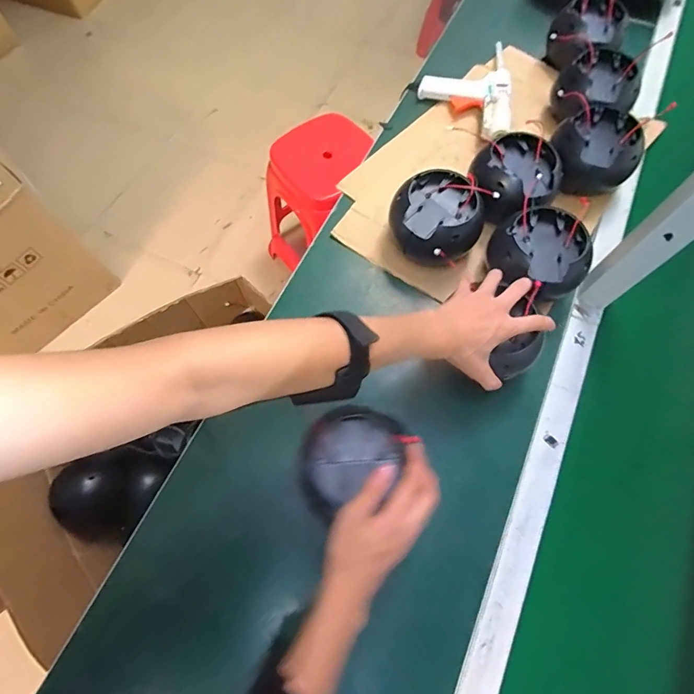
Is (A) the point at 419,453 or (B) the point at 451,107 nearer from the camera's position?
(A) the point at 419,453

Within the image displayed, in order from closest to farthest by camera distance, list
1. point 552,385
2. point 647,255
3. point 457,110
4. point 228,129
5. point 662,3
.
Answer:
1. point 647,255
2. point 552,385
3. point 457,110
4. point 662,3
5. point 228,129

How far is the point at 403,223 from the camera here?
1.785ft

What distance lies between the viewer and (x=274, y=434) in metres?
0.51

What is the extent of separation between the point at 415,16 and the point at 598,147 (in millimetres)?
1954

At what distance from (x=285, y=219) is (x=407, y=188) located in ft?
3.27

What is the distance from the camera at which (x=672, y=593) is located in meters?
0.51

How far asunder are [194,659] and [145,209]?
1.55 meters

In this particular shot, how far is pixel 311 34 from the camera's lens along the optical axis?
1909 millimetres

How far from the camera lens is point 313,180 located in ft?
3.67

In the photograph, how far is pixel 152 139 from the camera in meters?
1.67

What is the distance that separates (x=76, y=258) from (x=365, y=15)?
6.003 ft

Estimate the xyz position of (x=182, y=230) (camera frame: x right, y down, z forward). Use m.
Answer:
(-0.630, -0.448, 1.525)

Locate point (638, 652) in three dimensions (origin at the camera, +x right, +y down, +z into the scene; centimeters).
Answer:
(36.5, 38.2, 49.7)

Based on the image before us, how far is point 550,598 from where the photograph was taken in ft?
2.08

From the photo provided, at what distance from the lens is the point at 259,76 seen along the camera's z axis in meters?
1.80

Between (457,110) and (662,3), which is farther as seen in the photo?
(662,3)

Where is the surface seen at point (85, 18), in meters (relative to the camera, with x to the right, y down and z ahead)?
(-1.300, -1.635, 1.980)

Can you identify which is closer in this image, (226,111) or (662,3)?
(662,3)

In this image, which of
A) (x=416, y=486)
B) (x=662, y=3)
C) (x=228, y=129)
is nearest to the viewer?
(x=416, y=486)

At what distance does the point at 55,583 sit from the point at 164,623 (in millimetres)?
440

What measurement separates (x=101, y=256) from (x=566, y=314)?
1.54 metres

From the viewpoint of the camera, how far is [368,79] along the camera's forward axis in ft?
6.29
